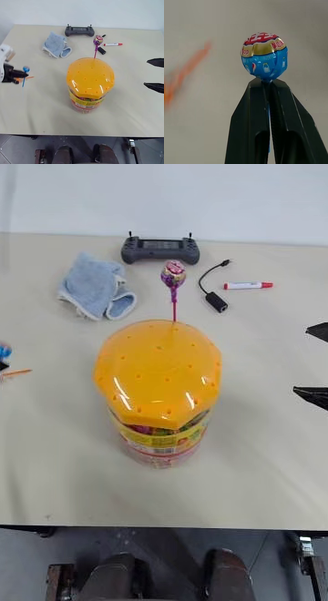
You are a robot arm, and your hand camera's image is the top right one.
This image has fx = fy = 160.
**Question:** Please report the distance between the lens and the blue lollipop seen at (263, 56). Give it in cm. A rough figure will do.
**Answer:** 8

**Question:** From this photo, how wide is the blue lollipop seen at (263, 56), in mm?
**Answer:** 25

